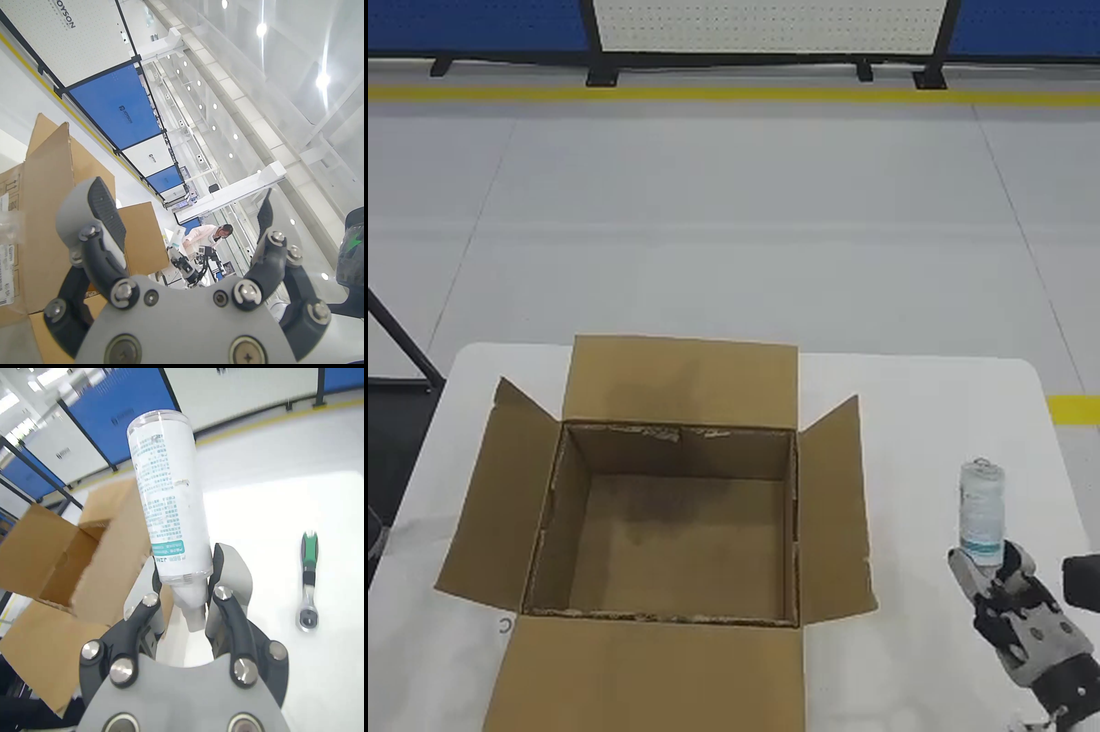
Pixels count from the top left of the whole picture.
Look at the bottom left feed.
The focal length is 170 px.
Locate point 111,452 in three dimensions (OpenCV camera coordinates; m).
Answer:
(-1.125, -1.519, 2.616)

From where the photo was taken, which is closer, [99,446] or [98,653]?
[98,653]

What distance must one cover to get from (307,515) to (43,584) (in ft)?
2.217

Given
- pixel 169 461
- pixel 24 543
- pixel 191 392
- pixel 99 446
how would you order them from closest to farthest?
pixel 169 461 < pixel 24 543 < pixel 191 392 < pixel 99 446

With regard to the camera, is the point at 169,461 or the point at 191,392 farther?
the point at 191,392

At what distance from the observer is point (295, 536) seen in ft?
1.166

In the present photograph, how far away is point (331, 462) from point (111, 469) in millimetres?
2975

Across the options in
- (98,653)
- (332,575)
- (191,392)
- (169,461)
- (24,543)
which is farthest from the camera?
(191,392)

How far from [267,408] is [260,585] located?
2307 mm

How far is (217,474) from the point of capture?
5.454 ft

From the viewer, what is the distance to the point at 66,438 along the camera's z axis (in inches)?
98.30

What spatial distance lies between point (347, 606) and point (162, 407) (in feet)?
8.333

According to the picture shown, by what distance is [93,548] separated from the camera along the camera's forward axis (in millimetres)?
551

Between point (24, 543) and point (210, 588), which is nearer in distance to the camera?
point (210, 588)

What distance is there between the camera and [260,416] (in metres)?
1.809

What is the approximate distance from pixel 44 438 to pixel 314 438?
12.012ft

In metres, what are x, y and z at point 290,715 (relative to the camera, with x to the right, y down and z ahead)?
(0.160, 0.245, 0.220)

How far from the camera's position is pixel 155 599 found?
0.279ft

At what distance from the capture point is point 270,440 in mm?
1581

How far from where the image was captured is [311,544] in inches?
12.06

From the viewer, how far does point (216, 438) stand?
6.710 feet

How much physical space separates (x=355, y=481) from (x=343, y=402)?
2.101 metres

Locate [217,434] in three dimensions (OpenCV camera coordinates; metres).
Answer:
(0.452, -1.479, 2.081)
